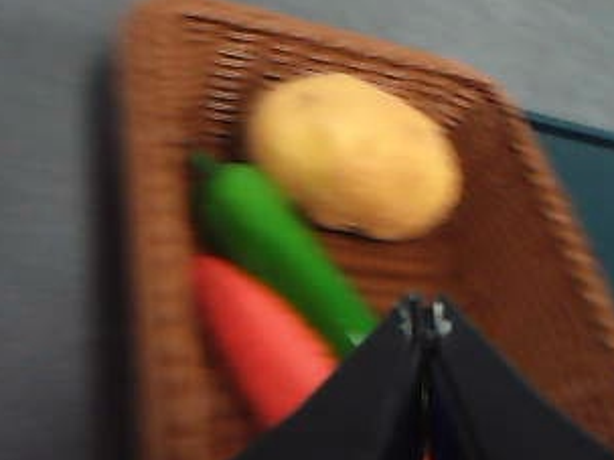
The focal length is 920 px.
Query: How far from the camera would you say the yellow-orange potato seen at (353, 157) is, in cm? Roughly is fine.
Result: About 36 centimetres.
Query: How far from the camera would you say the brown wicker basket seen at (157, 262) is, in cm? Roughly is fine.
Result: About 29 centimetres.
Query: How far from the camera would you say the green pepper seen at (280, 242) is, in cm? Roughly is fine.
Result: About 35 centimetres.
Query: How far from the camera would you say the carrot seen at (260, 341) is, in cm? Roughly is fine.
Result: About 32 centimetres.
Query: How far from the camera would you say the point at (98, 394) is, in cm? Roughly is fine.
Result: About 32 centimetres.
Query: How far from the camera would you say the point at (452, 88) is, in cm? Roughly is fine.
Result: About 44 centimetres.
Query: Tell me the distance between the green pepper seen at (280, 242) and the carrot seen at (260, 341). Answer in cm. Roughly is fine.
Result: About 4 centimetres.
